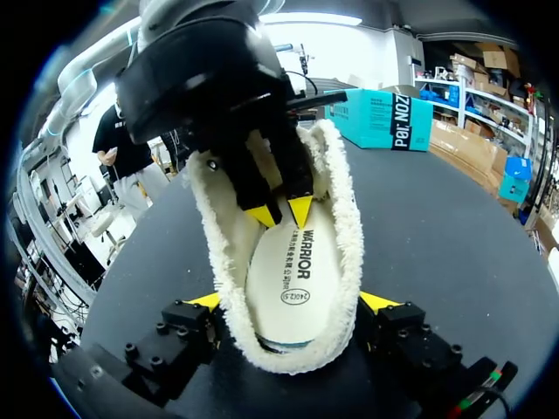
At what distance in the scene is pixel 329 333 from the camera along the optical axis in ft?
0.204

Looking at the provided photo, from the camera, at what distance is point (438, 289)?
0.107 metres

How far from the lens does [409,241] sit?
0.154 meters

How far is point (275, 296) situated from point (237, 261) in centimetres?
3.1

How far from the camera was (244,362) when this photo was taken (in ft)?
0.294

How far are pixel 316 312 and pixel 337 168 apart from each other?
77mm

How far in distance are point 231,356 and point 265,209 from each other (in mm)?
113

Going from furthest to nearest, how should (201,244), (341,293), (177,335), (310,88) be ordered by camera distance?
1. (310,88)
2. (201,244)
3. (341,293)
4. (177,335)

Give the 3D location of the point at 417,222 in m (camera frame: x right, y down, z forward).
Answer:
(0.143, -0.001, 0.173)

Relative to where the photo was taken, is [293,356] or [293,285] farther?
[293,285]

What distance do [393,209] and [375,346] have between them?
0.172 m

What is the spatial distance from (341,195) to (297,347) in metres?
0.079

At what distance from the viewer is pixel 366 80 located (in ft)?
7.780

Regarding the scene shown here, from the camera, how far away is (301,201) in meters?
0.139

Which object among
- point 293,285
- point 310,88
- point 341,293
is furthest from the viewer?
point 310,88

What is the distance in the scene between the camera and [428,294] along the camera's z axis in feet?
0.350

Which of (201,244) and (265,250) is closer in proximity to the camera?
(265,250)

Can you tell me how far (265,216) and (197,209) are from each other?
0.144 meters

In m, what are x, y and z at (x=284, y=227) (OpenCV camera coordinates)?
(-0.005, 0.004, 0.147)

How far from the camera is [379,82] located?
7.765 feet

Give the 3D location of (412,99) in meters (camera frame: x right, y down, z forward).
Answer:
(0.291, -0.294, 0.292)

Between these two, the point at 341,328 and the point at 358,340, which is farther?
the point at 358,340

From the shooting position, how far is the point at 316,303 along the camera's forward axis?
9.0 cm
